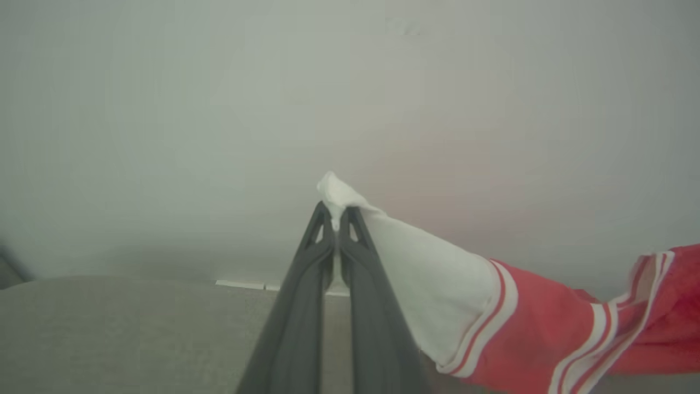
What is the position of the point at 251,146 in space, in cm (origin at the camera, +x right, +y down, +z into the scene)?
(-13.2, -5.6, 37.0)

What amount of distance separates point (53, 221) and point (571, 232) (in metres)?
0.82

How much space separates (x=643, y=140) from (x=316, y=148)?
422 mm

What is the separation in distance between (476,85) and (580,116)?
0.14 metres

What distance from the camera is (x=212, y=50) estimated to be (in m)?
0.31

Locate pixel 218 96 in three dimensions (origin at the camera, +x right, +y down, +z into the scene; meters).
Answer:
(-0.162, -0.115, 0.336)

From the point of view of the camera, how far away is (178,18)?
29.2cm

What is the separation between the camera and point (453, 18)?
10.82 inches

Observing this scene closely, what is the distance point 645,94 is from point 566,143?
9.7 centimetres

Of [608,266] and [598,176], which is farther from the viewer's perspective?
[608,266]

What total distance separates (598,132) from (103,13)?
1.991 ft

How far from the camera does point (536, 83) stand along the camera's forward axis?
0.30m

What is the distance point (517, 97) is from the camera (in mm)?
310

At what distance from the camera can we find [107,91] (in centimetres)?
34.3

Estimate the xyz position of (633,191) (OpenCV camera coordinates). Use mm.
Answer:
(405, 6, 362)

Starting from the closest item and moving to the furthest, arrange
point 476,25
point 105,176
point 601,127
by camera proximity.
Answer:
point 476,25 → point 601,127 → point 105,176

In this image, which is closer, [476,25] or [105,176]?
[476,25]

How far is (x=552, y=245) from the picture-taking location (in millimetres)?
421

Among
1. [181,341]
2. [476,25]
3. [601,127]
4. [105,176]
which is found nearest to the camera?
[181,341]

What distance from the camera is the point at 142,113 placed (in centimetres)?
35.6

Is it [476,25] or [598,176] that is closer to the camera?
[476,25]

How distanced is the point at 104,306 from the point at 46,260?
0.32m

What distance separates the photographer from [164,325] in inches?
9.38
